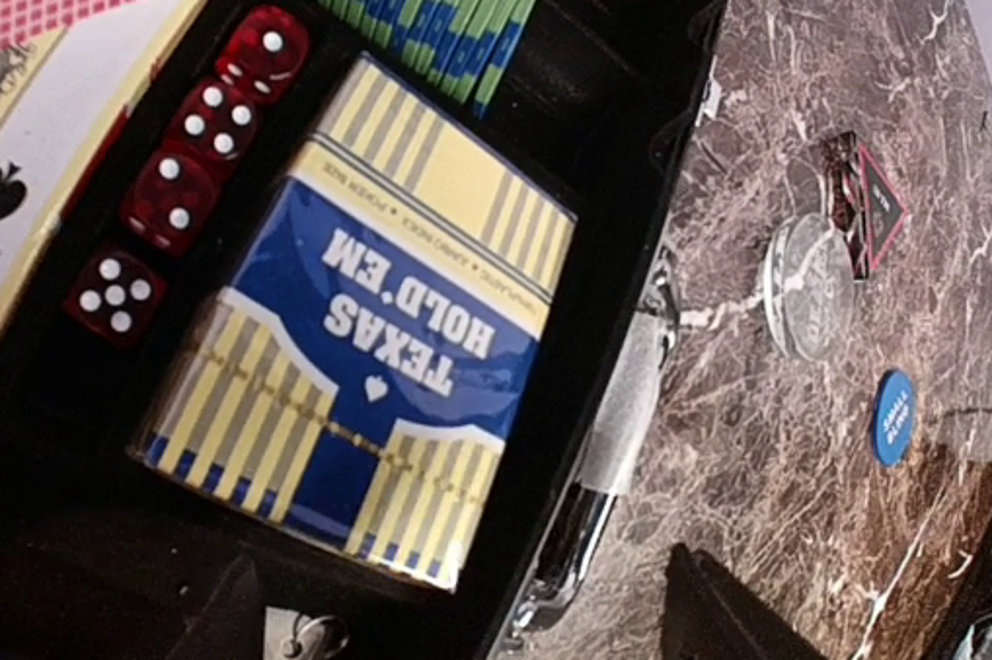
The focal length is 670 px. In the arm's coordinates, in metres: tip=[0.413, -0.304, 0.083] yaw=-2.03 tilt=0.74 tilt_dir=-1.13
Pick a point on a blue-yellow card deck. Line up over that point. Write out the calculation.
Blue-yellow card deck: at (340, 402)
Where the gripper would land: (389, 547)
Error right in the picture ≈ -0.008 m
Error up in the picture ≈ 0.028 m
Picture right, in the arm's axes = (cos(yaw), sin(yaw)) = (cos(-2.03), sin(-2.03)) = (-0.443, -0.896)
Picture up, in the arm's axes = (-sin(yaw), cos(yaw)) = (0.896, -0.443)
Move = error right × picture right + error up × picture up = -0.008 × (-0.443, -0.896) + 0.028 × (0.896, -0.443) = (0.029, -0.005) m
Target = tip + move = (0.413, -0.304) + (0.029, -0.005) = (0.442, -0.309) m
Distance to move = √(0.029² + (-0.005)²) = 0.029 m
Lined up before moving (within 0.02 m)? 0.029 ≥ 0.02, so no
